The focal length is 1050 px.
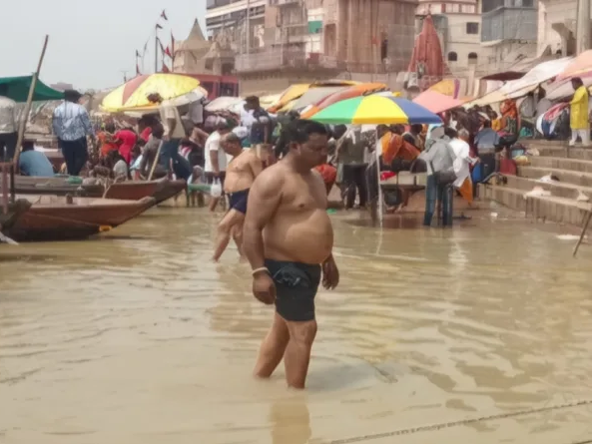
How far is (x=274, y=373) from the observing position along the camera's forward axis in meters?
5.99

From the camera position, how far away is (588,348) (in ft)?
22.5

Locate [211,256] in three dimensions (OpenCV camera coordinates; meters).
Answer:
(-0.91, 0.38, 11.26)

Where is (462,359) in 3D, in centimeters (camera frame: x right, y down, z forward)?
(104, 86, 656)

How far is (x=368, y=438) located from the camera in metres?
4.85

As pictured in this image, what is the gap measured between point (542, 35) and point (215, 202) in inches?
889

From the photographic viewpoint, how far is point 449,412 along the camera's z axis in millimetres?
5366

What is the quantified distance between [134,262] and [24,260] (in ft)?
3.79

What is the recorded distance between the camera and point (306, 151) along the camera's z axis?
543cm

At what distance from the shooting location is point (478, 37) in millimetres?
56276

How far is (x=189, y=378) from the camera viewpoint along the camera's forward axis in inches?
237

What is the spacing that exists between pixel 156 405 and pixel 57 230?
737 cm

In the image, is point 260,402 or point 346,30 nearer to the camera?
point 260,402

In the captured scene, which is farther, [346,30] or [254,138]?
[346,30]

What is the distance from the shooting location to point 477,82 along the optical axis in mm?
31937

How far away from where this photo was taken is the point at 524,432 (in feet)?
16.4

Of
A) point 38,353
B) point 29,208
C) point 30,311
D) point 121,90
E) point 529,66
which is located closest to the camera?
point 38,353

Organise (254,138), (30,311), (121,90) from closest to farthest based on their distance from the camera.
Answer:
(30,311) → (254,138) → (121,90)

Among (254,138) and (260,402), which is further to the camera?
(254,138)

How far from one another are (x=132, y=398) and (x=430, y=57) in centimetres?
3525

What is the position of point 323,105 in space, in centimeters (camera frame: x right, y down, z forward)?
(52, -216, 1936)

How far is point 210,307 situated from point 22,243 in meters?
4.66

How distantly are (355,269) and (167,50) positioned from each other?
5876 centimetres
